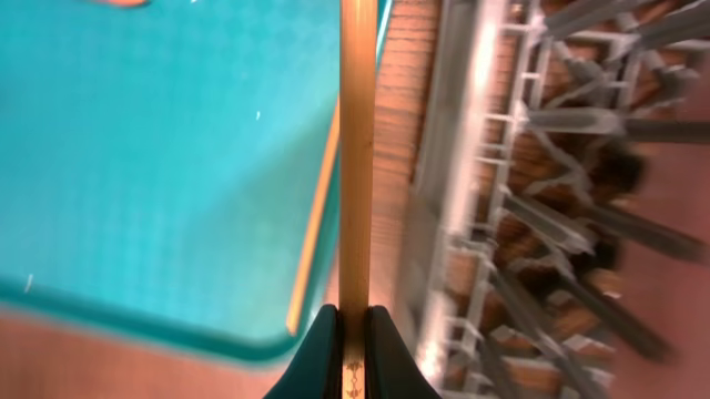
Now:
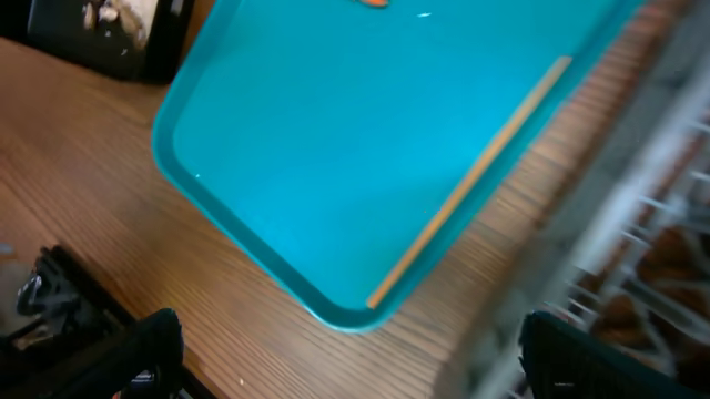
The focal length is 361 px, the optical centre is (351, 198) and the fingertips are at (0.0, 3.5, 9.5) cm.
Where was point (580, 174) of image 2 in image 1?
[427, 112]
